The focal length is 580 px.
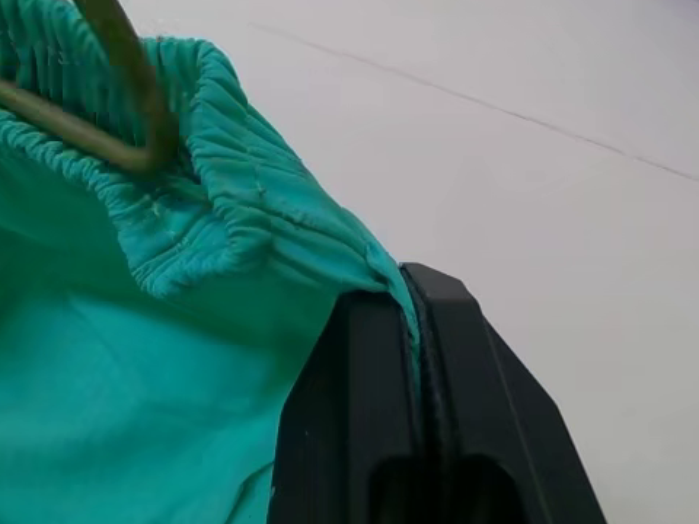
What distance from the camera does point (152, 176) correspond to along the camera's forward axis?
78mm

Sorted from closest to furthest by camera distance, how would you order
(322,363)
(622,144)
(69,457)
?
(322,363) < (69,457) < (622,144)

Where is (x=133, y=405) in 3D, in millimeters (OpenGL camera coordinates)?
(-49, -32, -130)

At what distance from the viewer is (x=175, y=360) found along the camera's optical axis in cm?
12.7

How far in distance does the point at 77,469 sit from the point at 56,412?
0.015 meters

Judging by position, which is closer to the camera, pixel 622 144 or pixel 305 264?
pixel 305 264

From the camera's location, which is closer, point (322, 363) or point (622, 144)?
point (322, 363)

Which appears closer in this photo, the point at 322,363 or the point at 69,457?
the point at 322,363

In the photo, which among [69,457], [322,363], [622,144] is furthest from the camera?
[622,144]

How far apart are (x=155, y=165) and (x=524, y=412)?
0.056m

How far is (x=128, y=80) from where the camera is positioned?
6.8cm

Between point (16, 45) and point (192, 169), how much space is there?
0.102 ft

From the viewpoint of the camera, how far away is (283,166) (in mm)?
79

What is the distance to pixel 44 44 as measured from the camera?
0.249 feet

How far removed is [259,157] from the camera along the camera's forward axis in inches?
3.03

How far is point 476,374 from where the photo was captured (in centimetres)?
6.7

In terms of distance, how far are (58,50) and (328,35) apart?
249mm

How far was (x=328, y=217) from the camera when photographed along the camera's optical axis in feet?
0.252

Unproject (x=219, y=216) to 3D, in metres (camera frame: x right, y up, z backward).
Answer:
(-0.017, 0.006, -0.072)

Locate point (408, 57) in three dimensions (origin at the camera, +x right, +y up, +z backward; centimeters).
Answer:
(3.2, 11.1, -30.6)

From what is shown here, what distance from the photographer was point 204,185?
0.072 meters

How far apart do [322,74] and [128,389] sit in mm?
198

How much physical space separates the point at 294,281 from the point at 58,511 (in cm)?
9.4
